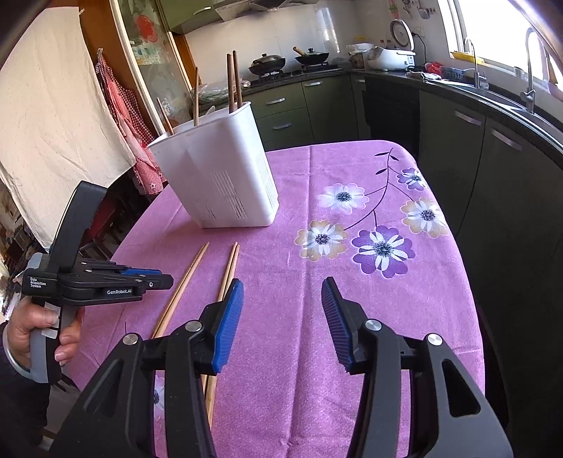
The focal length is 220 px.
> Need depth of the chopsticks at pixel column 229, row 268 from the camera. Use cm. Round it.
Its depth is about 26 cm.
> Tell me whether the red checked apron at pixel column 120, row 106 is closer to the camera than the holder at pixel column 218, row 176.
Nope
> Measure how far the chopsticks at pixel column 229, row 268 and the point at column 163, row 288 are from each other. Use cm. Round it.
Just about 9 cm.
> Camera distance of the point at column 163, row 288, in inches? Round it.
9 in, roughly.
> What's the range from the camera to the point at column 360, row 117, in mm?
About 1497 mm from the camera.
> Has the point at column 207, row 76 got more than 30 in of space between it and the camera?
Yep
